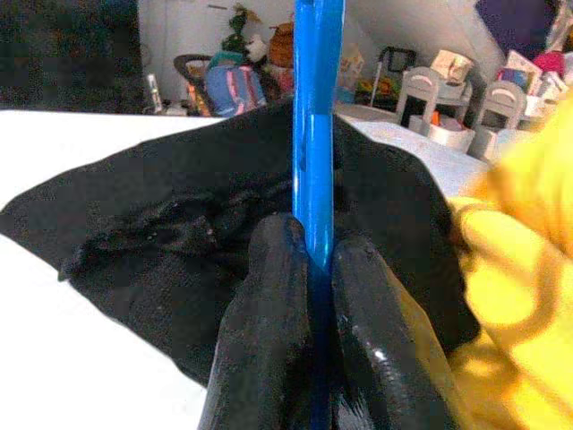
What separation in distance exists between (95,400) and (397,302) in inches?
6.81

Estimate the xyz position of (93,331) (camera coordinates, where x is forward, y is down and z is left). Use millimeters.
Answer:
(209, 68, 113)

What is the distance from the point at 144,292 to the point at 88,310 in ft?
0.208

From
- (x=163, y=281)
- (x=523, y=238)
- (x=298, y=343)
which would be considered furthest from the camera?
(x=163, y=281)

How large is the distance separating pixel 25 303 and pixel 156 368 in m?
0.099

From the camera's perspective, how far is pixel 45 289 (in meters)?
0.233

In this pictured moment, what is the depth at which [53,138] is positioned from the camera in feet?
1.640

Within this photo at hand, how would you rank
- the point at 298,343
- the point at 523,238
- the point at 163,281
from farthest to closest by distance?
the point at 163,281
the point at 523,238
the point at 298,343

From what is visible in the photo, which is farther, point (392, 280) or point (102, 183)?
point (102, 183)

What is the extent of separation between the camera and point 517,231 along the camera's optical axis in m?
0.155

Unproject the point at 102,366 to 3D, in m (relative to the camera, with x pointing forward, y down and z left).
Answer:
(0.191, 0.080, 0.098)

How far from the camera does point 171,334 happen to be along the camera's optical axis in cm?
18.1

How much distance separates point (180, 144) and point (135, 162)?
0.028m

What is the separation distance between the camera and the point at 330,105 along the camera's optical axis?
3.60 inches

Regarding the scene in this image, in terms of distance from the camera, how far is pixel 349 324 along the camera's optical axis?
64 mm

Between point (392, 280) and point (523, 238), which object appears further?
point (523, 238)

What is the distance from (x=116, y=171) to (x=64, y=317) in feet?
0.307

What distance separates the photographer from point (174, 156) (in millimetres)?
200

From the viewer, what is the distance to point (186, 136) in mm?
202

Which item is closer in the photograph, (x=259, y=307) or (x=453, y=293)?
(x=259, y=307)

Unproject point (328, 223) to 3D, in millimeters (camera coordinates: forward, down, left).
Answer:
(86, 2, -9)

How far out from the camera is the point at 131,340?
0.677ft

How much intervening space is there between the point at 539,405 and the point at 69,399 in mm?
204
